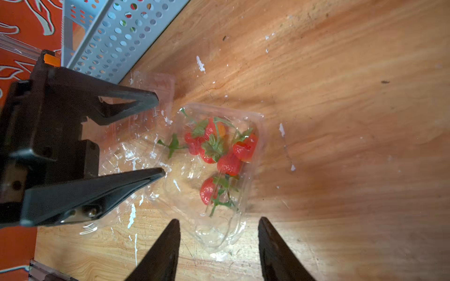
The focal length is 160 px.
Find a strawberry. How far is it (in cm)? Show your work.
Location: (228, 163)
Opposite edges: (219, 159), (240, 167)
Apparent span = sqrt((240 - 219)^2 + (167 - 159)^2) = 22 px
Actual span: about 2.3 cm
Depth = focal length * actual span / apparent span = 160 * 2.3 / 22 = 16.7 cm
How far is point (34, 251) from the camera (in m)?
0.460
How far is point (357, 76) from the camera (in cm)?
12.3
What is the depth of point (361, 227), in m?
0.112
